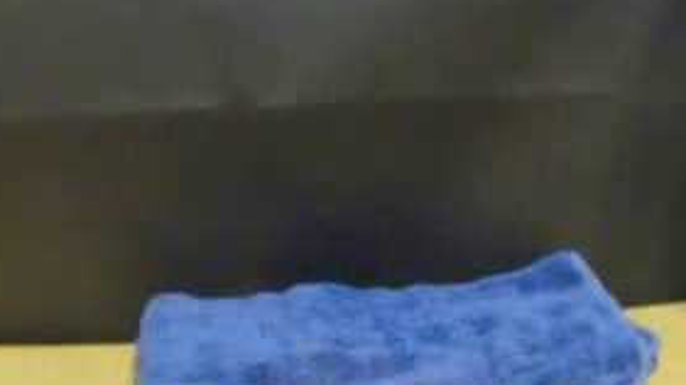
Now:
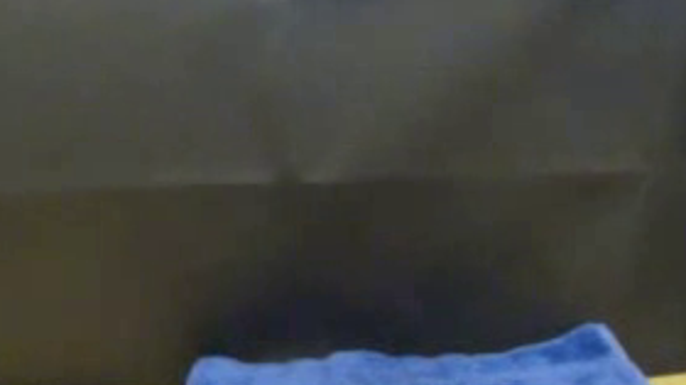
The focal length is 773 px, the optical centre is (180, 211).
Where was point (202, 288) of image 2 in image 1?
[153, 222]
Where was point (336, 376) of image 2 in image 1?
[297, 310]
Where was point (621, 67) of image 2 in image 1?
out of view
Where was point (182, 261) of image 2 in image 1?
[131, 195]
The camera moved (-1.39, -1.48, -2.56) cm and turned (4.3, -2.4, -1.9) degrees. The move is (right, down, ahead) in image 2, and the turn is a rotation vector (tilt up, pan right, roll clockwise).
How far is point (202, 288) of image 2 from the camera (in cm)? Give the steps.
Same point in image 1: (153, 222)
Lens distortion: too large to triangulate
Estimated depth ≈ 61.2 cm
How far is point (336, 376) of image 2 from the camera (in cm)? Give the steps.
Same point in image 1: (297, 310)
Lens distortion: too large to triangulate
Estimated depth ≈ 56.6 cm
